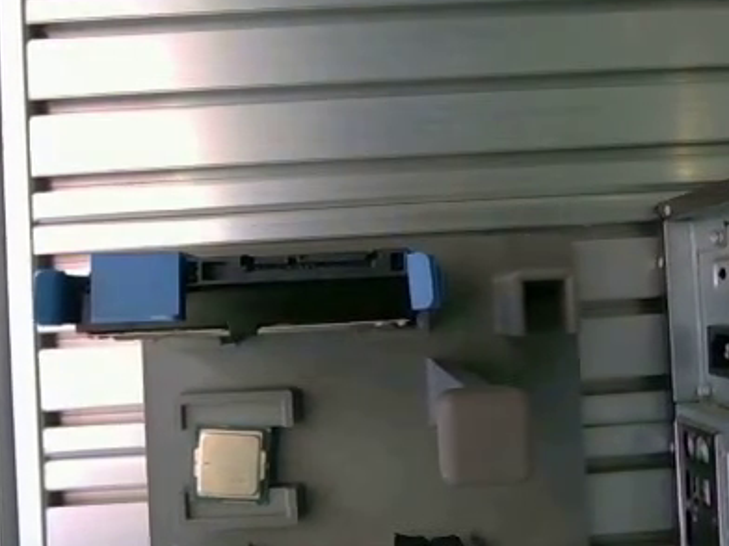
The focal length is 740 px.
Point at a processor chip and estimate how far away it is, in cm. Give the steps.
Location: (231, 455)
Opposite edges: (194, 465), (265, 465)
Span in pixels = 265 - 194 = 71 px
Real span ≈ 3.3 cm
Depth = focal length * real span / span in pixels = 740 * 3.3 / 71 = 34.4 cm
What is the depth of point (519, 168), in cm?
37.9
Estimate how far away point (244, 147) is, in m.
0.38
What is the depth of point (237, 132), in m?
0.38
